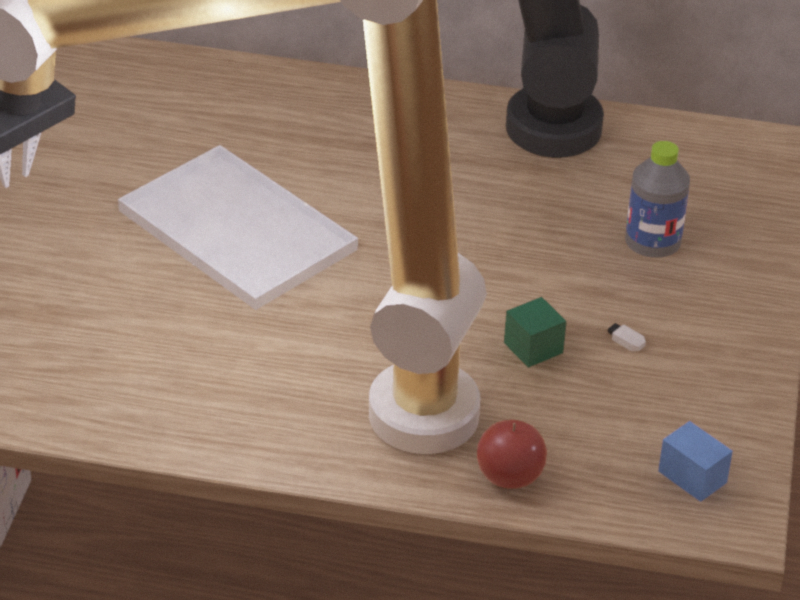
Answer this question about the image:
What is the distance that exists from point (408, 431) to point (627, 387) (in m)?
0.263

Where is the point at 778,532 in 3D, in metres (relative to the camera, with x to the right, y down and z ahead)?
(0.380, 0.234, 2.160)

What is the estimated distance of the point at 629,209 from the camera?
8.121 feet

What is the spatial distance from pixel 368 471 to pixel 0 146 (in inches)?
19.77

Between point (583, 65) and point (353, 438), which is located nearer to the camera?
point (353, 438)

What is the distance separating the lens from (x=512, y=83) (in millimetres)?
2926

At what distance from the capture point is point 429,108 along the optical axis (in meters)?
1.992

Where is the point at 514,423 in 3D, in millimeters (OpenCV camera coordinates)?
(115, 124, 2160)

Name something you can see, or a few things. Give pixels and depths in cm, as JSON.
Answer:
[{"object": "tray", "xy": [238, 226], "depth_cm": 250.3}, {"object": "cube", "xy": [534, 331], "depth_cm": 231.0}]

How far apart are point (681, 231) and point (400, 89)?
2.016ft

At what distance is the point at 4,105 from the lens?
2204mm

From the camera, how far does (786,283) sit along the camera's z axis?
8.058ft

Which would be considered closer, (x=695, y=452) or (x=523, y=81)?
(x=695, y=452)

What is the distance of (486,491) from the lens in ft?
7.194

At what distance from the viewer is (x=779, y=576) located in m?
2.124

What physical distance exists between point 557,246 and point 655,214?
12.4 cm

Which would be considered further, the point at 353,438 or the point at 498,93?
the point at 498,93

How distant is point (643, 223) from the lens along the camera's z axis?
2.459 metres
